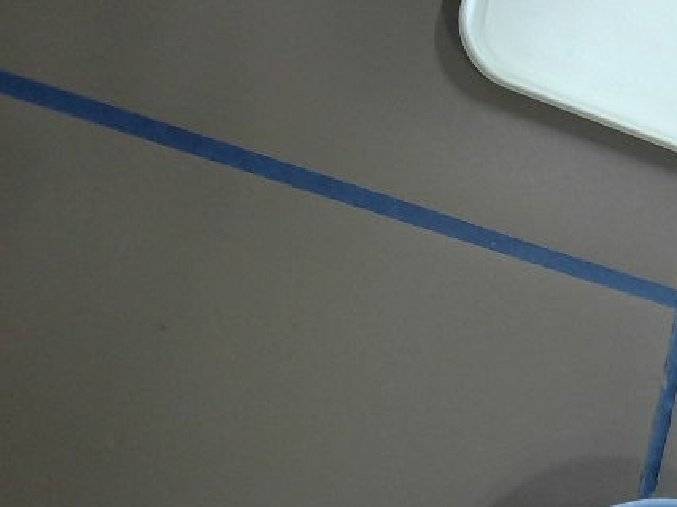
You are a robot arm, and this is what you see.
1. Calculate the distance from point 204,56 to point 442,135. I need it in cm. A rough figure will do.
12 cm
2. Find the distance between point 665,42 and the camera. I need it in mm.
390 mm
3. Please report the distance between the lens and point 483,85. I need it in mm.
371 mm
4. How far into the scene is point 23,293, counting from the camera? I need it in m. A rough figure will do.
0.33 m
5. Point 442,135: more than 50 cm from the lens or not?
no
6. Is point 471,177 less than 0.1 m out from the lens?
no
